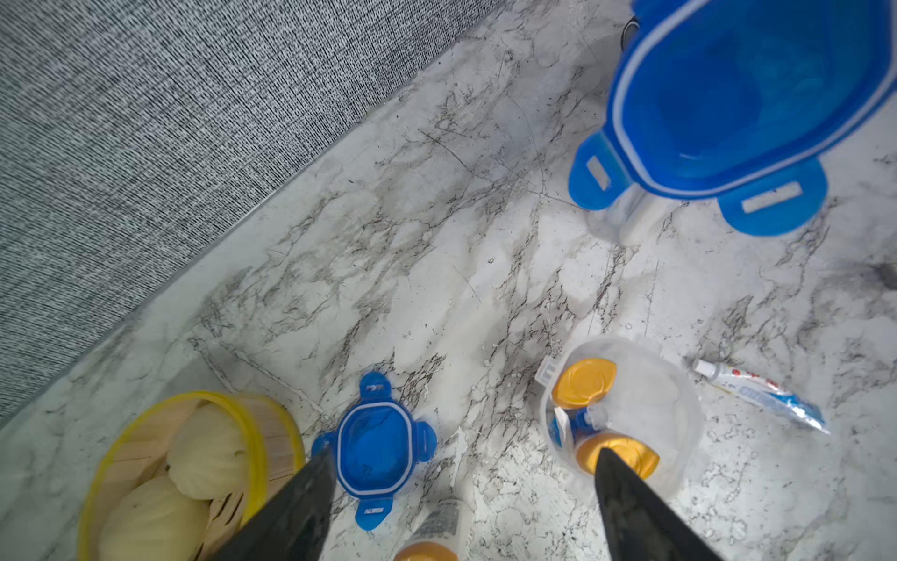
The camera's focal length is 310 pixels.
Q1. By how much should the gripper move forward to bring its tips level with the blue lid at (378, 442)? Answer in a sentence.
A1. Projected onto the approach axis, the distance from the fingertips to the blue lid at (378, 442) comes to 5.6 inches.

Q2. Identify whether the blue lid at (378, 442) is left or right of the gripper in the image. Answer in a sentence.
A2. To bring the tool in line with the blue lid at (378, 442), nudge it left.

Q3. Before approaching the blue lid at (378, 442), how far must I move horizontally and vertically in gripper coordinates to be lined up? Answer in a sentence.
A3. The alignment correction needed for the blue lid at (378, 442) in the gripper's frame is 3.0 inches to the left and 6.8 inches down.

